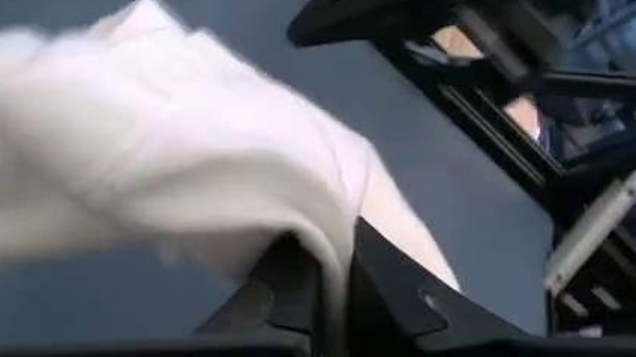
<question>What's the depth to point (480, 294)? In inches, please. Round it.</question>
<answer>18 inches.</answer>
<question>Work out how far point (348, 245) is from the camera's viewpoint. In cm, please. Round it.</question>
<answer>9 centimetres.</answer>
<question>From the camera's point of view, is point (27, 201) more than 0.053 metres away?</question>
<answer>Yes.</answer>
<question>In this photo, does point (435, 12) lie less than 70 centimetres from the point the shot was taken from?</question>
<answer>Yes.</answer>
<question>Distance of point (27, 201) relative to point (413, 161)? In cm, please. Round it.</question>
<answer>40 centimetres.</answer>
